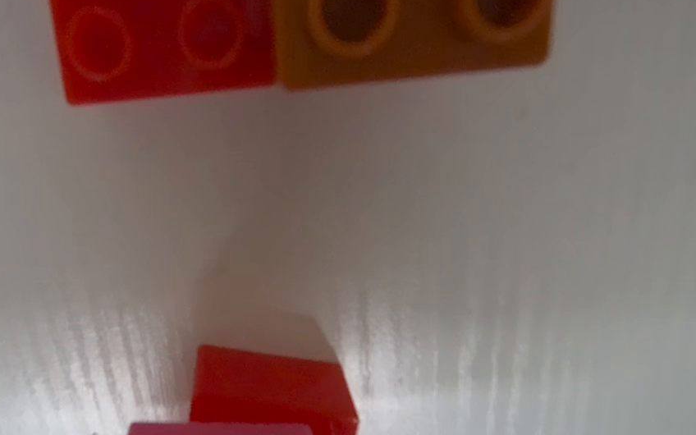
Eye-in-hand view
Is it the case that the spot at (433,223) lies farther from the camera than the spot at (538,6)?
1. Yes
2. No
1. Yes
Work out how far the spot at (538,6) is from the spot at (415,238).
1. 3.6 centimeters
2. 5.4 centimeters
2. 5.4 centimeters
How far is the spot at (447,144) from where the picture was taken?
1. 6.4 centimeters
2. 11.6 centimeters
2. 11.6 centimeters
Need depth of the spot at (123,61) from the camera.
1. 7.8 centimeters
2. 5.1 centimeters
1. 7.8 centimeters
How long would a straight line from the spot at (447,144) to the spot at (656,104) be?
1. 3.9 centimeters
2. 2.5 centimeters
1. 3.9 centimeters
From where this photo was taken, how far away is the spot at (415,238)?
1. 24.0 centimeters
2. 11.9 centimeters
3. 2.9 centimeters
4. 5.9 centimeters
2. 11.9 centimeters
